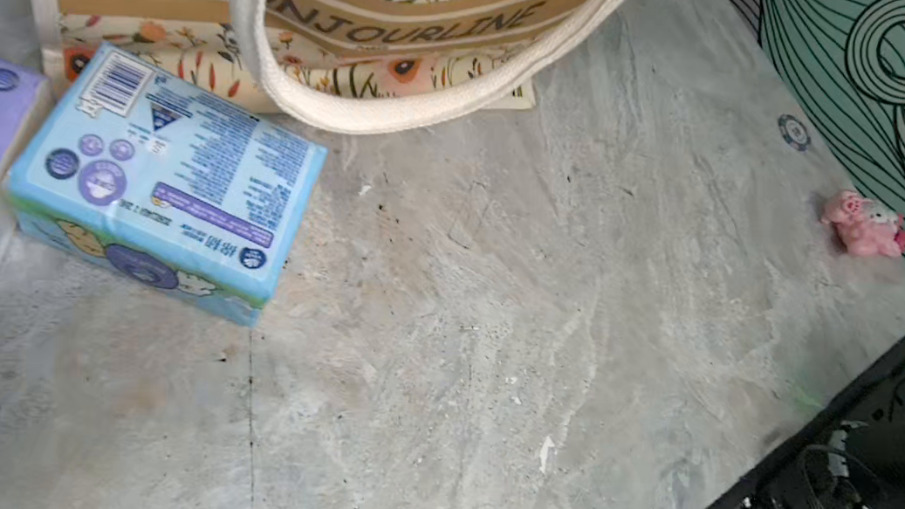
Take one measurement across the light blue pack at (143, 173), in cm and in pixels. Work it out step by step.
Physical size ≈ 13.6 cm
Edge pixels: (43, 126), (290, 244)
Size in pixels = √((290 - 43)² + (244 - 126)²) = 274 px
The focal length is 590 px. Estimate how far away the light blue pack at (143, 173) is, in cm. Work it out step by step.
Distance = focal length · physical size / size in pixels = 590 · 13.6 / 274 = 29.3 cm
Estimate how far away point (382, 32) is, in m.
0.322
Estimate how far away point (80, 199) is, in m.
0.290
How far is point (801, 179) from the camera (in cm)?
58.9
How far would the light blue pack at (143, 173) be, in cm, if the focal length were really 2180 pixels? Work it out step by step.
Distance = focal length · physical size / size in pixels = 2180 · 13.6 / 274 = 108.2 cm
